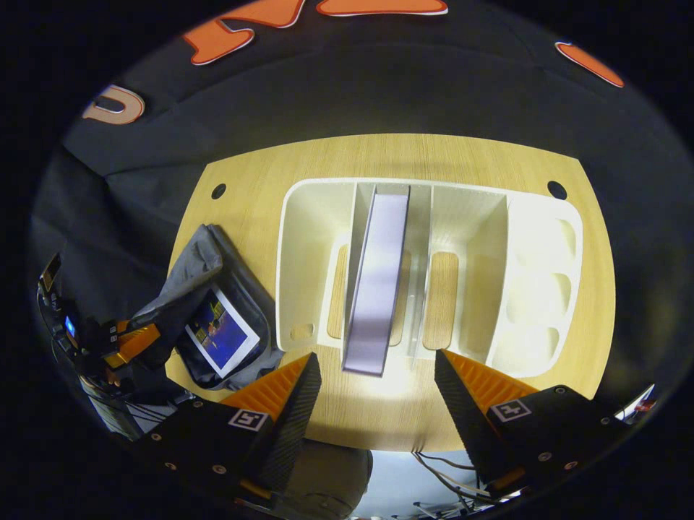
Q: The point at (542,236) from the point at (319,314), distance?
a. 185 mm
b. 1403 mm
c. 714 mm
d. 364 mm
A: d
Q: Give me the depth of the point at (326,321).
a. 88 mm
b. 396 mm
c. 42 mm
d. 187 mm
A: b
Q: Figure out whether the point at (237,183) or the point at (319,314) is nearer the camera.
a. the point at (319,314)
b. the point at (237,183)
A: a
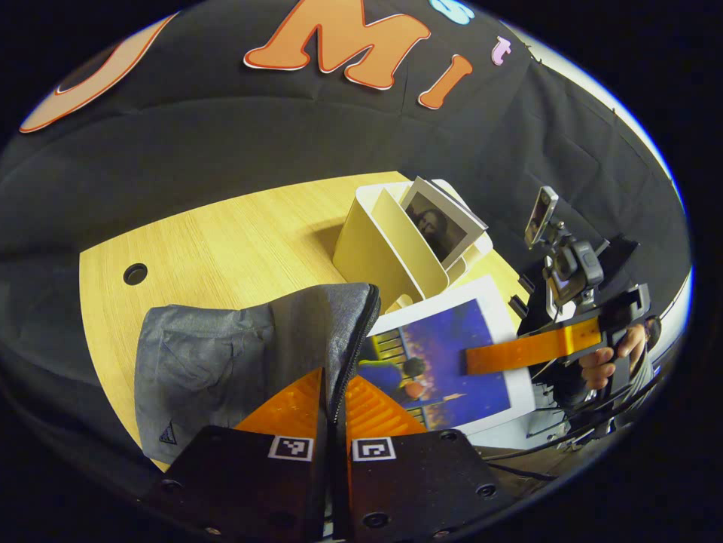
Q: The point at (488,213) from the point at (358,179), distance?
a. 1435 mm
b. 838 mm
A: b
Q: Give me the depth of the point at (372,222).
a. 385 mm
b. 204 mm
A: a
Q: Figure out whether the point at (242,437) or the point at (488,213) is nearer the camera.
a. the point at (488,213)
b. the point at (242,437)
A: b
